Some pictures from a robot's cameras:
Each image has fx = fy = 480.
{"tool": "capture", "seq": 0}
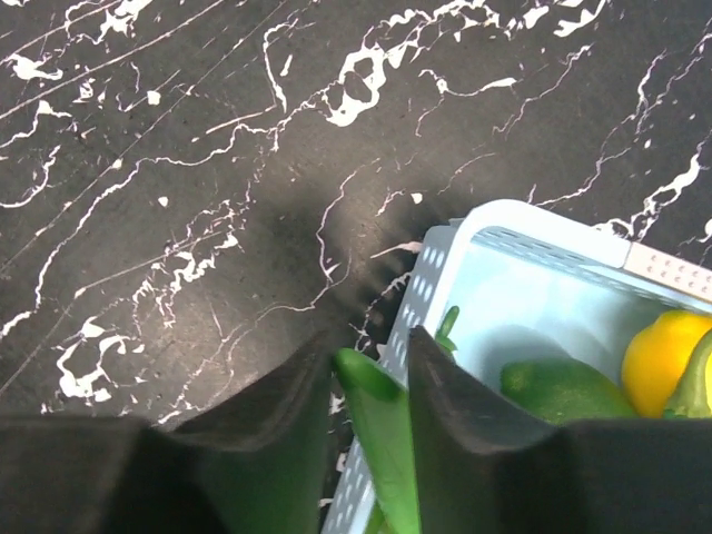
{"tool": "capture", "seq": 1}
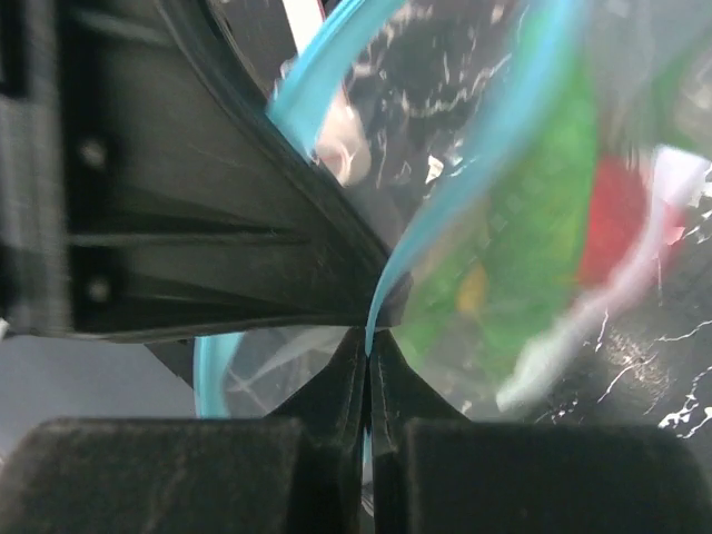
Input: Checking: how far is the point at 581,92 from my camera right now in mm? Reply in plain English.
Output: Maybe 287 mm.
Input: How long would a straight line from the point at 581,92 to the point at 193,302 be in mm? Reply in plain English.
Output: About 270 mm apart.
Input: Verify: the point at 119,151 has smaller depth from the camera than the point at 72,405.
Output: yes
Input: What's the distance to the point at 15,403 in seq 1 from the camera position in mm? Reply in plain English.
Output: 662 mm.
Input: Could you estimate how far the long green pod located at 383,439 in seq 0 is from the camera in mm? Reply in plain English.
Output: Maybe 144 mm.
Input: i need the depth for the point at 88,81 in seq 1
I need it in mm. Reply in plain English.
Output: Roughly 91 mm from the viewpoint.
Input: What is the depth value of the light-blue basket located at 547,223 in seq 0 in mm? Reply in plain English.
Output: About 172 mm from the camera.
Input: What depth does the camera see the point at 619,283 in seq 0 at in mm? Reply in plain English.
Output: Estimated at 225 mm.
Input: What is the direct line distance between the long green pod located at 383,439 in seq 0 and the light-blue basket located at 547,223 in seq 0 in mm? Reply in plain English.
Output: Estimated: 96 mm.
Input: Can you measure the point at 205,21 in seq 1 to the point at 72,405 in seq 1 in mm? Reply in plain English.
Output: It comes to 641 mm.
